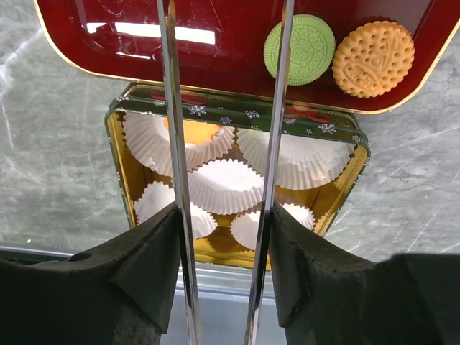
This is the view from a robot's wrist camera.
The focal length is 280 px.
Scanning the photo from the right edge inward, does the orange cookie seen at (374, 57) show up later than the white paper cup seen at (146, 131)?
[a] yes [b] no
Answer: b
Would a sideways shift to the camera's right take the gripper toward or away from the green cookie seen at (312, 36)?
[a] away from [b] toward
Answer: b
Should I advise someone starting from the green cookie seen at (312, 36) to search to the right in the image for the white paper cup seen at (146, 131)?
[a] no [b] yes
Answer: a
Which side of the orange cookie seen at (374, 57) is its far side from the gripper, left or right, as the camera sees it?
[a] left [b] right
Answer: b
Splitting the image down the middle, would the right piece hold less or more of the red tray seen at (108, 37) than the left piece?
[a] less [b] more
Answer: a
